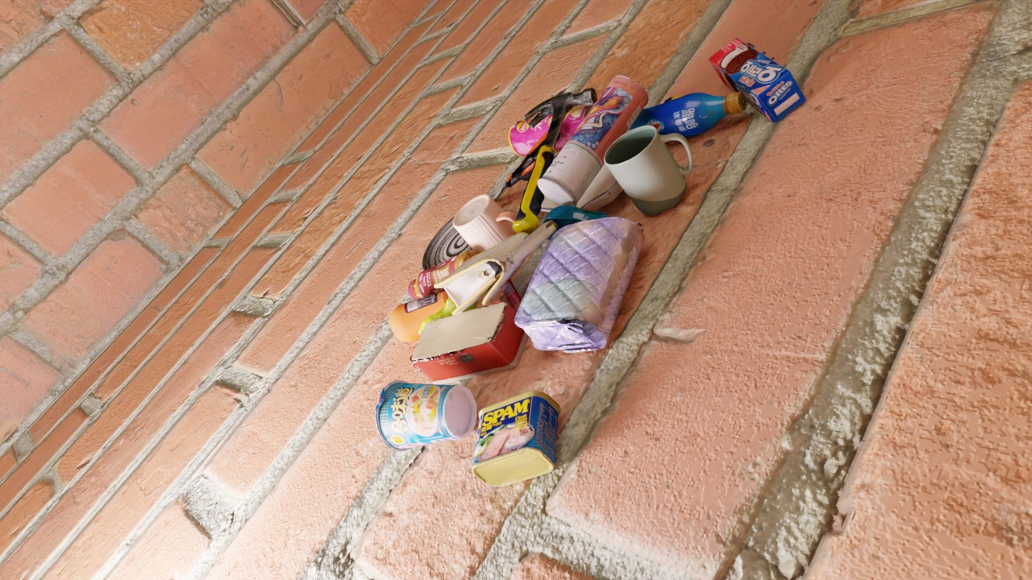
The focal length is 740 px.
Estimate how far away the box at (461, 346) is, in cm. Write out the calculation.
Opposite edges: (410, 358), (524, 332)
Physical size: about 16.9 cm
Apparent size = sqrt((524 - 410)^2 + (358 - 332)^2) = 117 px
Depth = focal length * physical size / apparent size = 740 * 16.9 / 117 = 106.9 cm
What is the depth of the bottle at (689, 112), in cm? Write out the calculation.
Opposite edges: (630, 128), (747, 102)
Physical size: about 18.7 cm
Apparent size = sqrt((747 - 630)^2 + (128 - 102)^2) = 120 px
Depth = focal length * physical size / apparent size = 740 * 18.7 / 120 = 115.3 cm
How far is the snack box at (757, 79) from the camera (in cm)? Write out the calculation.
Opposite edges: (720, 48), (795, 109)
Physical size: about 14.5 cm
Apparent size = sqrt((795 - 720)^2 + (109 - 48)^2) = 97 px
Depth = focal length * physical size / apparent size = 740 * 14.5 / 97 = 110.6 cm
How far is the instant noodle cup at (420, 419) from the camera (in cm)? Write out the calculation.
Opposite edges: (374, 415), (476, 415)
Physical size: about 13.7 cm
Apparent size = 476 - 374 = 102 px
Depth = focal length * physical size / apparent size = 740 * 13.7 / 102 = 99.4 cm
